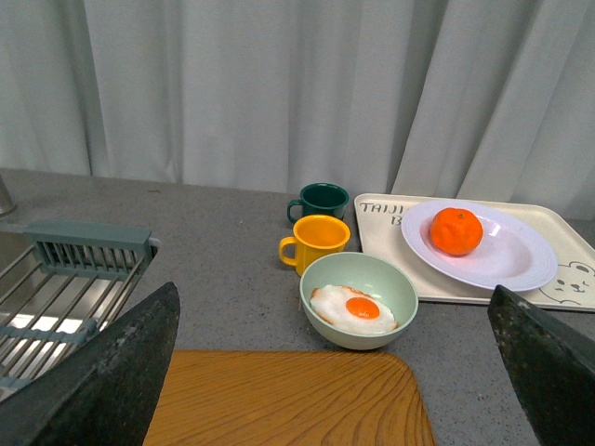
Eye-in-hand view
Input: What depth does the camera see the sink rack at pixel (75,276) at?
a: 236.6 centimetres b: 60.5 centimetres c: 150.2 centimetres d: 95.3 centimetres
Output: b
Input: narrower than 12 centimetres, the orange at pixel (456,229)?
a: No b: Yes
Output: b
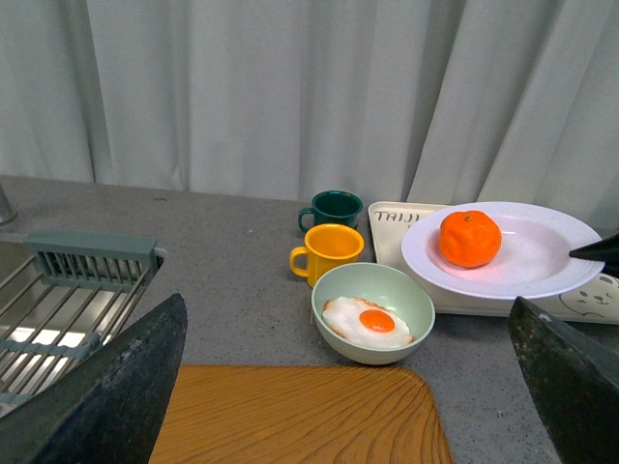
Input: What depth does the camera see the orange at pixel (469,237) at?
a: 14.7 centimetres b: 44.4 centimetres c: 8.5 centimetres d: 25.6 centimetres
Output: b
